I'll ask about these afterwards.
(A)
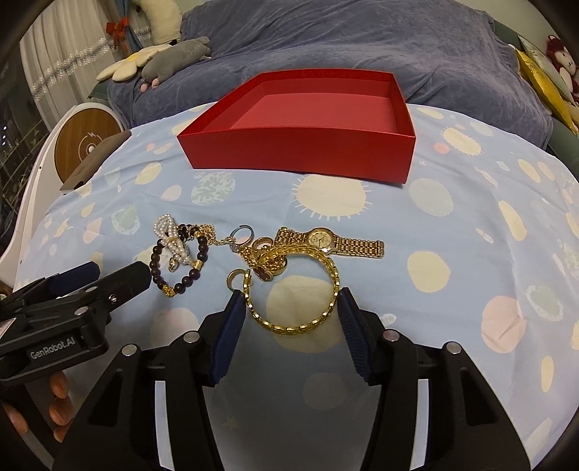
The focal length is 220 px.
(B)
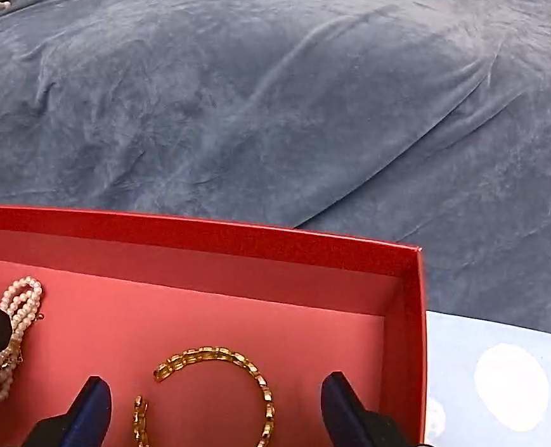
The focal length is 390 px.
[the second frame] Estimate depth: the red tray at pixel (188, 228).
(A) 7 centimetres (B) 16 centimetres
B
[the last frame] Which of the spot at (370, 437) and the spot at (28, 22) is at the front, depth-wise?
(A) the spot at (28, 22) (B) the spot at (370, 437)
B
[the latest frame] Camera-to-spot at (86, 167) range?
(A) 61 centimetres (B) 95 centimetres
A
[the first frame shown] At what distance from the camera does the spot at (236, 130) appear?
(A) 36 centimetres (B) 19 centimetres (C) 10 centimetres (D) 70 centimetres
B
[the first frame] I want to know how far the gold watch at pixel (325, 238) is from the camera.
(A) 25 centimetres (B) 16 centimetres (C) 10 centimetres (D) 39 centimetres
B
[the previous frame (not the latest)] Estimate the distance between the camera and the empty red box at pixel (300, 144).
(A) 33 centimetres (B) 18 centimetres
B
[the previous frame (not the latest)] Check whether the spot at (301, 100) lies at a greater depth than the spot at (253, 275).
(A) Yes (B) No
A
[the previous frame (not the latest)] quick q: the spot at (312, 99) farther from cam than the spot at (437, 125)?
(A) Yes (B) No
A
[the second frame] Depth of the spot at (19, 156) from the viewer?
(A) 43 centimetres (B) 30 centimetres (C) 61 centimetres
C
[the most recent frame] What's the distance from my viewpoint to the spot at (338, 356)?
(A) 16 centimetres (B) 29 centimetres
A
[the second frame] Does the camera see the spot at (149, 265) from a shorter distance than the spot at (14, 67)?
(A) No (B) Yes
B
